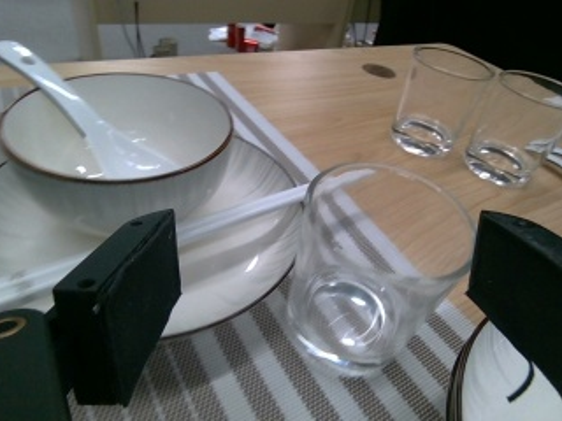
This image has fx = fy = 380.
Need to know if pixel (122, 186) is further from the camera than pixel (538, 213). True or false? False
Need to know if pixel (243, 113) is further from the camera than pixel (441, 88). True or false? True
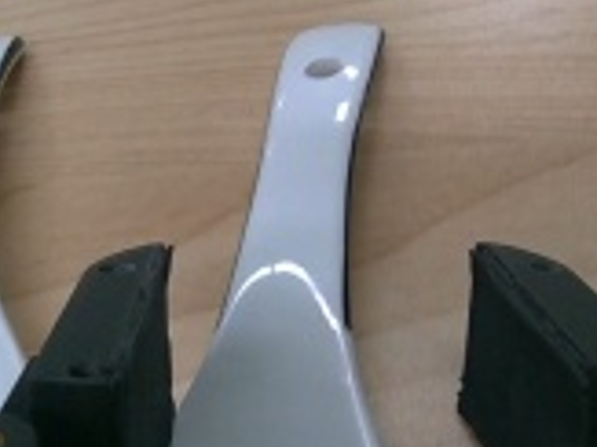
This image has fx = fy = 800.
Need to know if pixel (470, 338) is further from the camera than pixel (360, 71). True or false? False
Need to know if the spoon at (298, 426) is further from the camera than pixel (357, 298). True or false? False
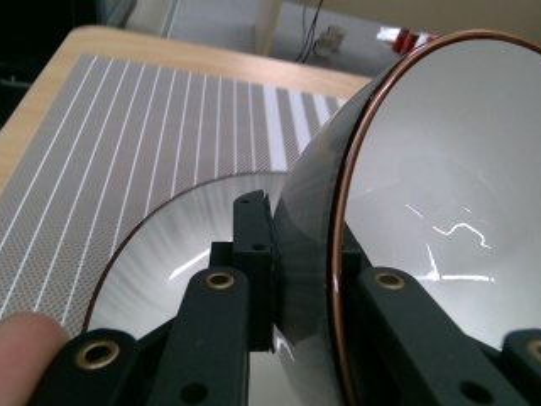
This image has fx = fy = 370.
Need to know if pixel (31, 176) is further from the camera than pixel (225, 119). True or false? False
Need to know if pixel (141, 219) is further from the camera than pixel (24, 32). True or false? False
